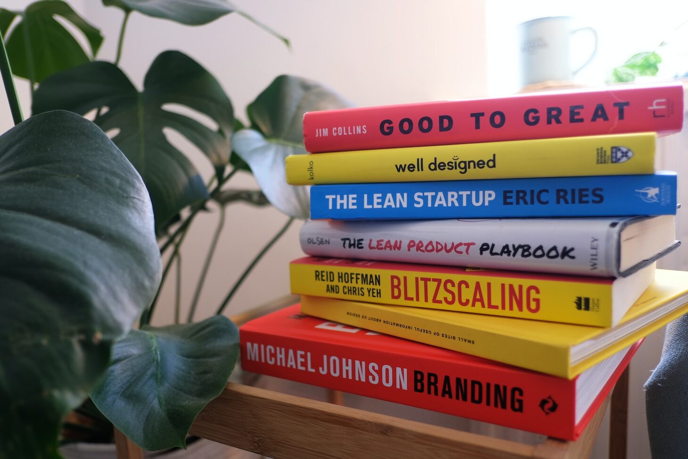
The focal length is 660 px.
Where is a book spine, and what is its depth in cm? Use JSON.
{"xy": [496, 121], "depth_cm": 42.2}
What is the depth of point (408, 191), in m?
0.452
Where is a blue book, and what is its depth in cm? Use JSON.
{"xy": [497, 196], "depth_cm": 42.5}
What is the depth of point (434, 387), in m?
0.412
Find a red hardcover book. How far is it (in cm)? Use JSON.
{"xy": [424, 373], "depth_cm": 41.4}
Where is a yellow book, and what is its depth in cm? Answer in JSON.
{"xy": [482, 160], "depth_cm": 42.3}
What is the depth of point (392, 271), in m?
0.456
